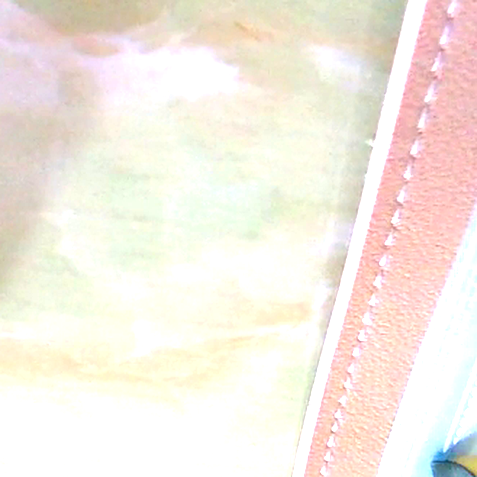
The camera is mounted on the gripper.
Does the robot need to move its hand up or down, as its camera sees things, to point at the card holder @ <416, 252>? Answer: Up in the wrist-cam view.
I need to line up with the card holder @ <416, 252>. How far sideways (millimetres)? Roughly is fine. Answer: Looks like 32 mm right.
